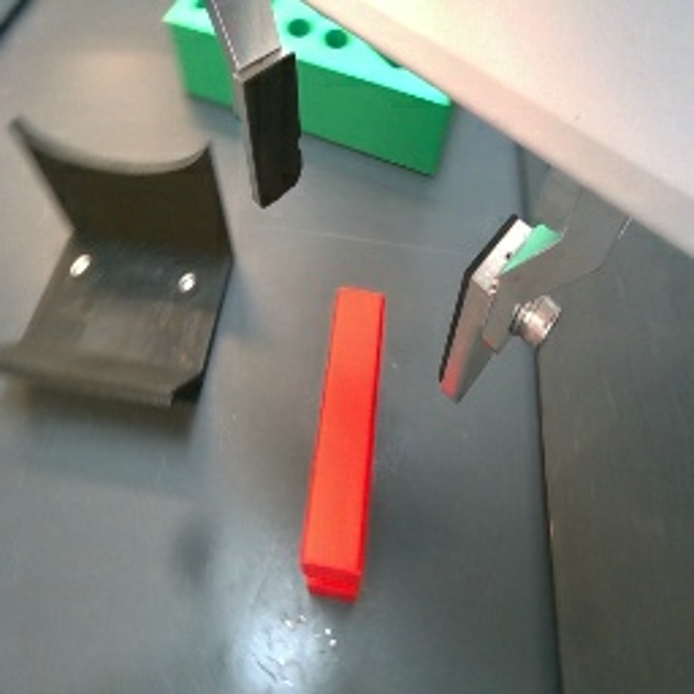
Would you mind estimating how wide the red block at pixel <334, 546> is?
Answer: 2.3 cm.
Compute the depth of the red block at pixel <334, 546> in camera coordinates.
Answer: 16.4 cm.
